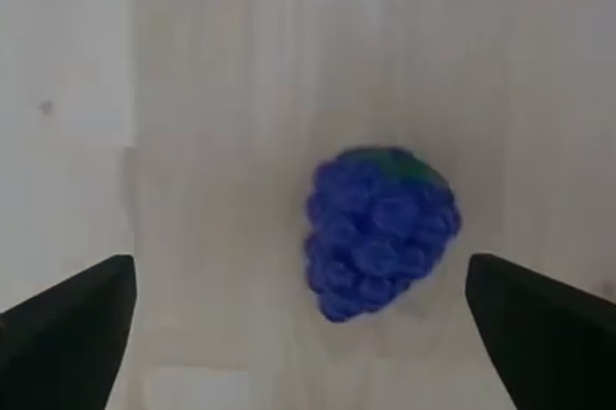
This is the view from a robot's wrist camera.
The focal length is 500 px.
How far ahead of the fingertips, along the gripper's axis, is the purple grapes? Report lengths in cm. 5.2 cm
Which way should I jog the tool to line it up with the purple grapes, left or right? Right
